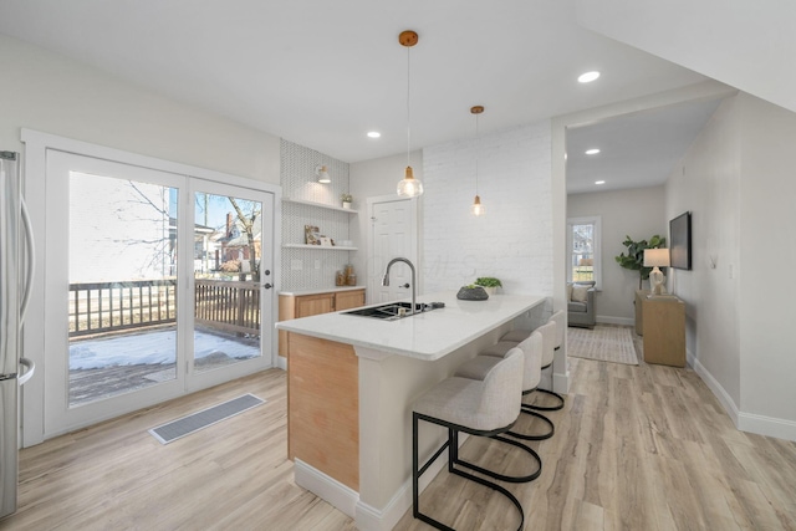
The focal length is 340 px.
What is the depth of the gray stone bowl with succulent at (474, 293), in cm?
311.9
